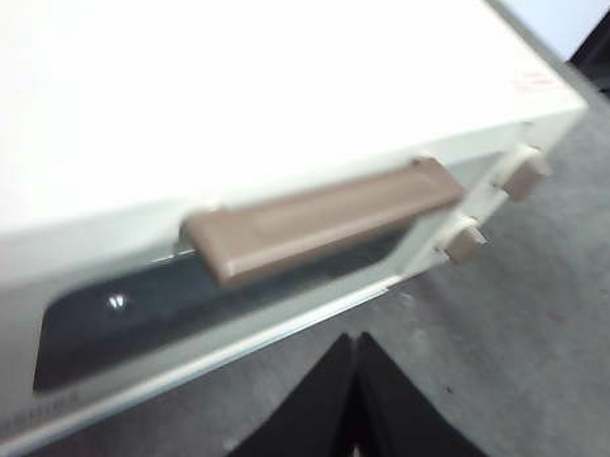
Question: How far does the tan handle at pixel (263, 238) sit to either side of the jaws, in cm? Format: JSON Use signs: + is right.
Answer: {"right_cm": -3.4}

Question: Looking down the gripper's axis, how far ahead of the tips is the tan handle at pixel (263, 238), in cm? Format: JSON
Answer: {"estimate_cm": 9.0}

